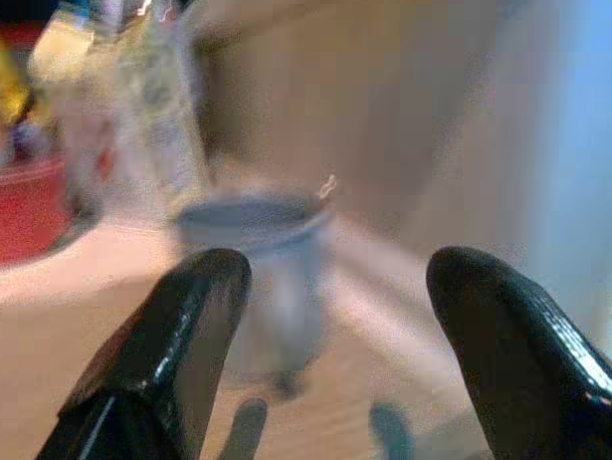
How much further from the lens than the spot at pixel (512,337) is the spot at pixel (264,451), in metres? Digits only.
Answer:
0.095
How much further from the lens than the spot at pixel (189,309) is the spot at pixel (338,330), in metres? Digits only.
Answer:
0.158
How much further from the lens than the spot at pixel (458,301) is the spot at pixel (100,35), in metres? Digits only.
Answer:
0.311
Report the point-to-point distance between the spot at pixel (100,35) and the spot at pixel (189,309). Answer in metres. Digits only.
Answer:
0.433
